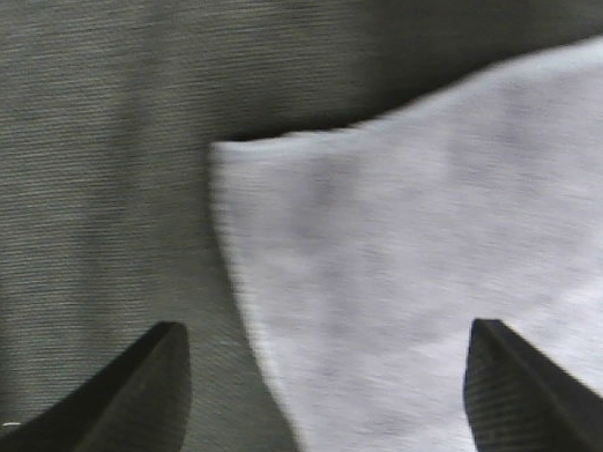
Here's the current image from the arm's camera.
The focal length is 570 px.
Prompt: the depth at the spot at pixel (345, 288)?
Response: Estimated at 7.5 inches.

Prompt: When you look at this photo, can you tell me which of the two, the spot at pixel (510, 363) or the spot at pixel (434, 102), is positioned farther away from the camera that took it?
Response: It would be the spot at pixel (434, 102).

Prompt: How far back from the lens is the spot at pixel (370, 408)?
Response: The depth is 7.8 inches.

Prompt: Determine whether the spot at pixel (392, 222) is located at a distance greater than 10 inches from the camera. (Y/N)
Response: N

Prompt: From this vantage point, how far off is the spot at pixel (300, 80)?
Response: Estimated at 7.0 inches.

Prompt: I'd like the distance from the camera to the spot at pixel (320, 202).
Response: I'd say 7.3 inches.

